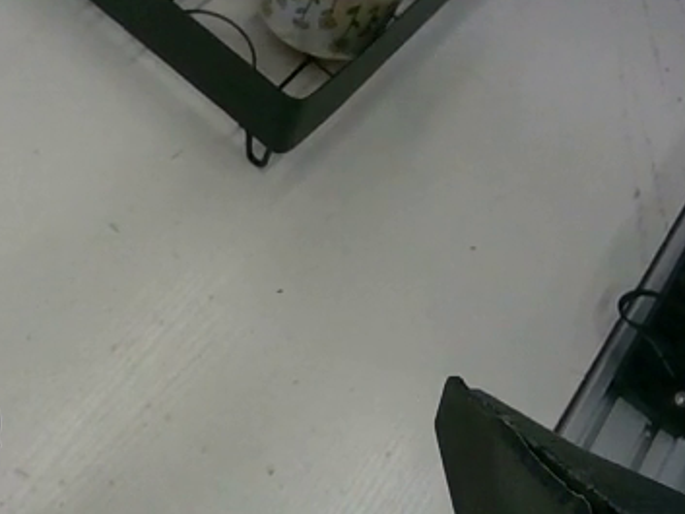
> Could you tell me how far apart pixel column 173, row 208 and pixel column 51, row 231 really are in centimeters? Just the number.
7.1
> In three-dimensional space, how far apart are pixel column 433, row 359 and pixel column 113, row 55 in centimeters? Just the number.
27.0
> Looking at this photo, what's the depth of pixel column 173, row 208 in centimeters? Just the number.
43.6
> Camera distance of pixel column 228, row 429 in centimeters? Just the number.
38.9
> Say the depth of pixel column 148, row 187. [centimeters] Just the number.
43.7
